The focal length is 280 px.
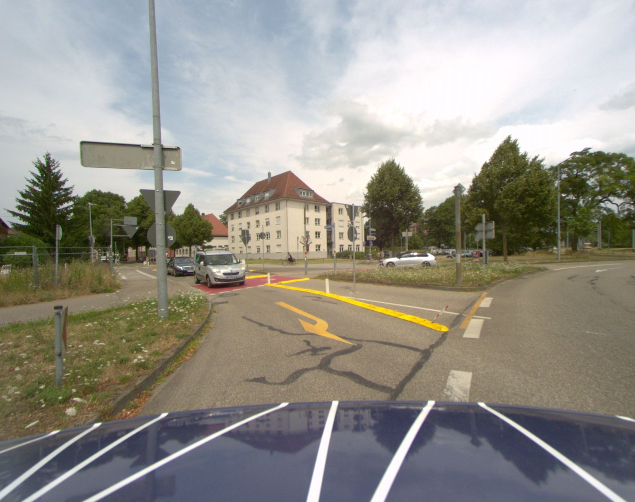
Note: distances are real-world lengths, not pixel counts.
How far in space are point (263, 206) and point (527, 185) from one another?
46707 millimetres

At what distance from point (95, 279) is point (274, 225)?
4466cm

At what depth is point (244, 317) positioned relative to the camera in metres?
7.95

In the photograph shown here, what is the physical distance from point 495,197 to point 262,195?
4549 centimetres

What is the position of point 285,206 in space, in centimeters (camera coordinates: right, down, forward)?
(-581, -823, 5404)

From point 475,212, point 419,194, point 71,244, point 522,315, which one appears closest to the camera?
point 522,315

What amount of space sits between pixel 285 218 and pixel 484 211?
35.1 metres

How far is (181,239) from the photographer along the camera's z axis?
5443 centimetres

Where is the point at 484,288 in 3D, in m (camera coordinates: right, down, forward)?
(6.63, 1.47, 10.81)

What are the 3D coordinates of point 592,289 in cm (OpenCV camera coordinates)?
(1070, 150, 1028)

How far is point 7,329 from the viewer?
7.28m

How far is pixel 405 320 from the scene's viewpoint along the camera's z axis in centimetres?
701

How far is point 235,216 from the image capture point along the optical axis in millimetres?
68812

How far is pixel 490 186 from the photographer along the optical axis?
25624mm

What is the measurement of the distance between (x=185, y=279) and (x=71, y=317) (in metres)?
11.9

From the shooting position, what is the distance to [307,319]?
284 inches

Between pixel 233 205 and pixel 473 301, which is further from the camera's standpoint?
pixel 233 205

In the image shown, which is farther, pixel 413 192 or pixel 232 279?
pixel 413 192

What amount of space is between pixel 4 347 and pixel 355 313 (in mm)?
7275

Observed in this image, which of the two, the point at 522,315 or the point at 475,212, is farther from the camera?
the point at 475,212

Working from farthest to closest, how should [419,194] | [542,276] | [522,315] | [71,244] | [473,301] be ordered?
[71,244], [419,194], [542,276], [473,301], [522,315]

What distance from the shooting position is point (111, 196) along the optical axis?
75.0 m

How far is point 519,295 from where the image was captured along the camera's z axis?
9844 millimetres
